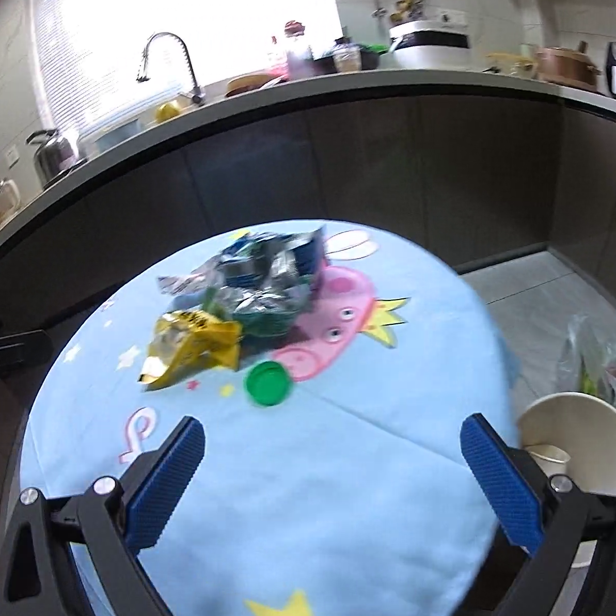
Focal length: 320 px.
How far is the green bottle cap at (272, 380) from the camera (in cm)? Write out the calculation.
Actual span ≈ 3.6 cm
Opposite edges: (251, 396), (286, 371)
Span in pixels = √((286 − 251)² + (396 − 371)²) = 43 px
Distance from the camera = focal length × actual span ÷ span in pixels = 320 × 3.6 ÷ 43 = 26.8 cm
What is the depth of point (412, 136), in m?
0.812
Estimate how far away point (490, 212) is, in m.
1.058
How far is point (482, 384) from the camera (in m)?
0.214
